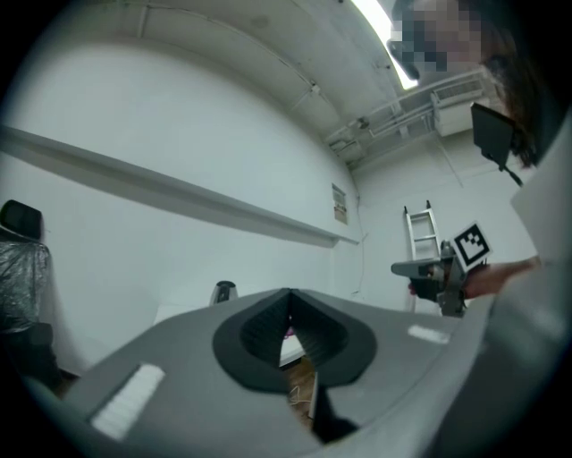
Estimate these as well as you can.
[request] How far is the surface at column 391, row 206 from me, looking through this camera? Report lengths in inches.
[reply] 70.7 in.
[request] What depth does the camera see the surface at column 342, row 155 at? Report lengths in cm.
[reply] 218.4 cm.
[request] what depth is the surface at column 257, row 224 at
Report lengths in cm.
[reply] 104.8 cm.
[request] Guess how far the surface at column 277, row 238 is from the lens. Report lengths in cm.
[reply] 115.0 cm.
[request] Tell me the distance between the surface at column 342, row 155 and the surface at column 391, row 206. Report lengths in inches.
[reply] 48.5 in.
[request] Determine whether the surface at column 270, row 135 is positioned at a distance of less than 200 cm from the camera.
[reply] Yep.
